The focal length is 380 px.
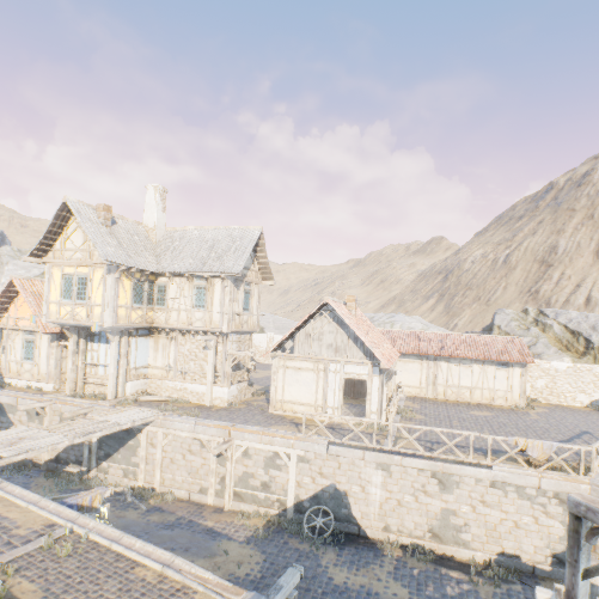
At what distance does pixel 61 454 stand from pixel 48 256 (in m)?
9.94

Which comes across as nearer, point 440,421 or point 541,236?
point 440,421

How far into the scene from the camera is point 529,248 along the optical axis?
66.8 meters

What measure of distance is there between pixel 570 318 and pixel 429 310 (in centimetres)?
4049

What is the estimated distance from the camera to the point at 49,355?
22278 millimetres

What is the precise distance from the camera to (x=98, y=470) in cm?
1837

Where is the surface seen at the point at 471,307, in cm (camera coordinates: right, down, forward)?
(2866, 153, 6229)

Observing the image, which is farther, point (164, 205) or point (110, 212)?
point (164, 205)

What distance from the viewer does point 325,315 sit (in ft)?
61.9

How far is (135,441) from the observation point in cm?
1781

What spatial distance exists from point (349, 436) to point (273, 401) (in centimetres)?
500

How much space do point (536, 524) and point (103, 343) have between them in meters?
21.6

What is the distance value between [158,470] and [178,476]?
100 centimetres

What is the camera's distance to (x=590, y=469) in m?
13.3

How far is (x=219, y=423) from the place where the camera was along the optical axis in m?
16.7

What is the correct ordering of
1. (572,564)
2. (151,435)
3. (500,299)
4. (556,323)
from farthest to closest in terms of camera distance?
(500,299)
(556,323)
(151,435)
(572,564)

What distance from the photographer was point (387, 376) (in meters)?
17.6

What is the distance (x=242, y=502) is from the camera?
15.9 m

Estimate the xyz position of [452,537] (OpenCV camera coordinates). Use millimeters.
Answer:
(5566, 8670, 13287)

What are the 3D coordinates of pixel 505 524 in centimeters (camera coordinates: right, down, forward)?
(723, 792, 1279)

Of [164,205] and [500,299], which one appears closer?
[164,205]

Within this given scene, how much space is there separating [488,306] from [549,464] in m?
52.2

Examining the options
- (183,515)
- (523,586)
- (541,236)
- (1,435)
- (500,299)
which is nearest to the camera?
(523,586)
